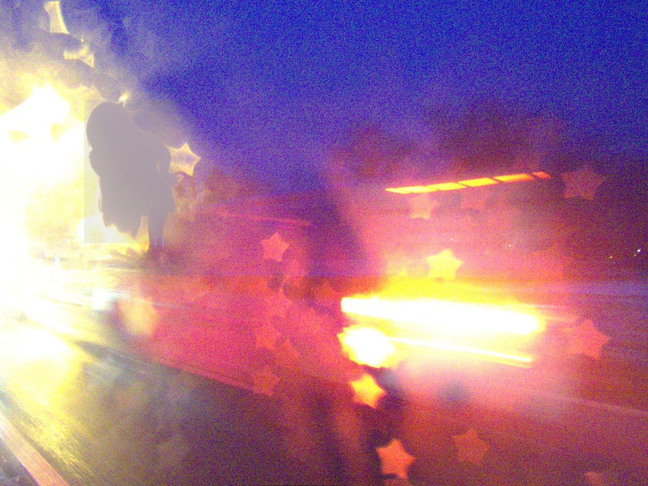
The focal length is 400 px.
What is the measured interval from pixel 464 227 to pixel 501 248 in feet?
0.75

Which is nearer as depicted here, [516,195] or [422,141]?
[516,195]

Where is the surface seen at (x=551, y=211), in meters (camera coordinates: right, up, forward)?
(1.14, 0.15, 2.09)

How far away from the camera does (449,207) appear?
7.93ft

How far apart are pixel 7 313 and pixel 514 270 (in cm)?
1537

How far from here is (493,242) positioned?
221 cm

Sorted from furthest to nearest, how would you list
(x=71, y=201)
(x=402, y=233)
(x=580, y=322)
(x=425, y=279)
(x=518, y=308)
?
(x=71, y=201) → (x=402, y=233) → (x=425, y=279) → (x=518, y=308) → (x=580, y=322)

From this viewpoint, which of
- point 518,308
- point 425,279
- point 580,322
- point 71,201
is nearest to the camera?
point 580,322

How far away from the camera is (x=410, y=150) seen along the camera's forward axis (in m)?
2.51

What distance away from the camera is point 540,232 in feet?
6.92

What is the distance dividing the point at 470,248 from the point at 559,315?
533mm

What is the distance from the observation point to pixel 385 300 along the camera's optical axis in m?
2.58

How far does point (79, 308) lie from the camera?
12.8m

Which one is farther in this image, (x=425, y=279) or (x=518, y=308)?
(x=425, y=279)

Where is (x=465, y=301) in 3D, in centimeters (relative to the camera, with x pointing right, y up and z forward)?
(78, -31, 227)

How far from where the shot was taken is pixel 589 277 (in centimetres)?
187

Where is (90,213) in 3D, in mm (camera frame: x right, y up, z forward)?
(-38283, 4764, 64605)

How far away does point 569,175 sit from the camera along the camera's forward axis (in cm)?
199

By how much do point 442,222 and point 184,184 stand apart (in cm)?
7453

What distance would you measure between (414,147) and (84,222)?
74.2 m

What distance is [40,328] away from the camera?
9.52 meters

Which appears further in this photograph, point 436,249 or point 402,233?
point 402,233

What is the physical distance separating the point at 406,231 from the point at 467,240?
357 millimetres
